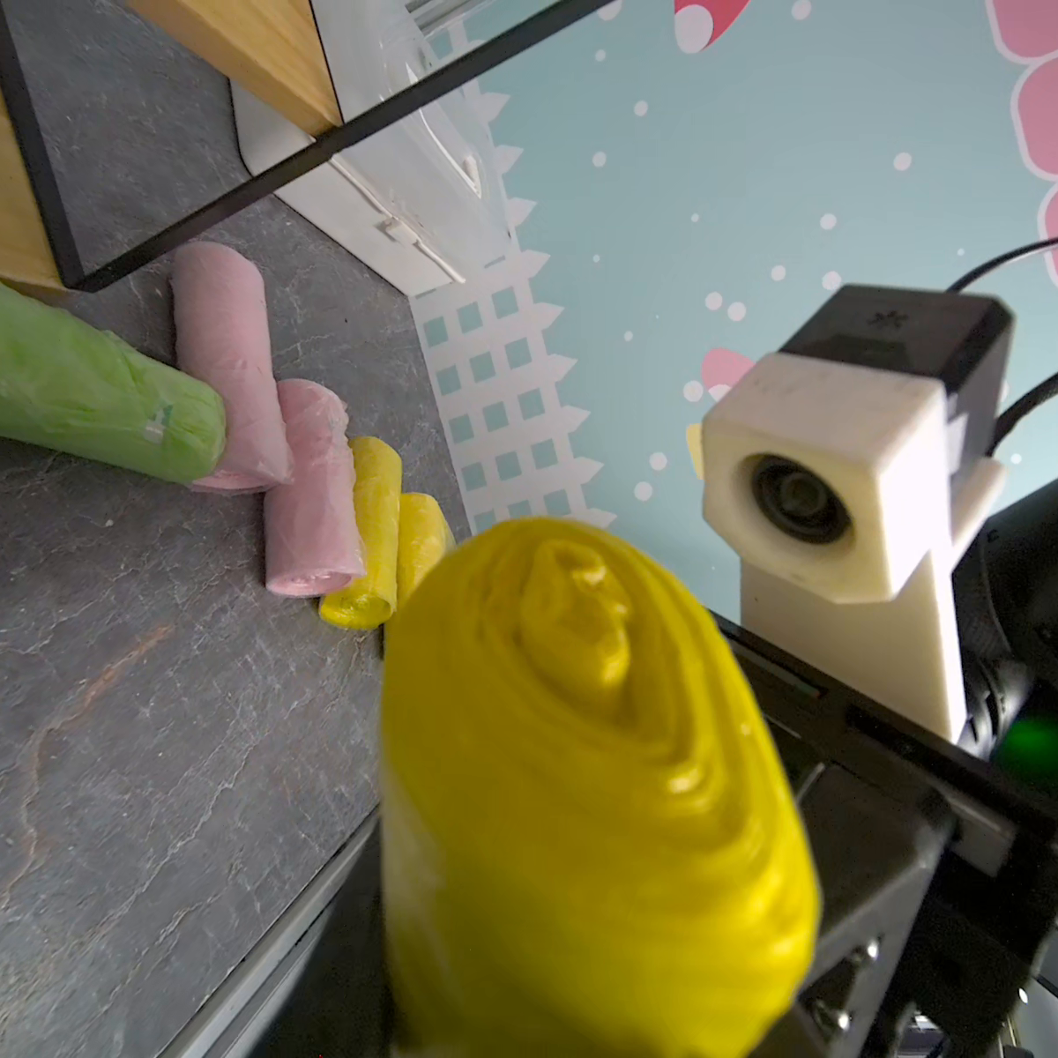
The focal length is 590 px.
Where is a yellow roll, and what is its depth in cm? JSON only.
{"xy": [358, 607], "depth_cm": 41.1}
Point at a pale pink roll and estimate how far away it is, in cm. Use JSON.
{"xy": [317, 563], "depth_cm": 35.7}
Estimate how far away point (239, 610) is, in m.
0.346
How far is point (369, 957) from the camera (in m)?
0.067
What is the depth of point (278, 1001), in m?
0.308
